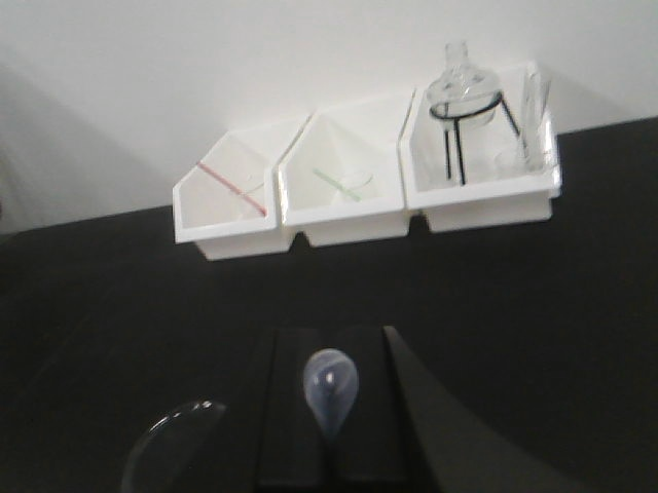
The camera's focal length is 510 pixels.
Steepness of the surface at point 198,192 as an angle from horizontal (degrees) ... 79
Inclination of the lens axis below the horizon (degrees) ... 31
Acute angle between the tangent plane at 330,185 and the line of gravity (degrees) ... 6
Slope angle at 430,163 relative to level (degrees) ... 81
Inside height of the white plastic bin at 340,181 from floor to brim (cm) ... 10.6
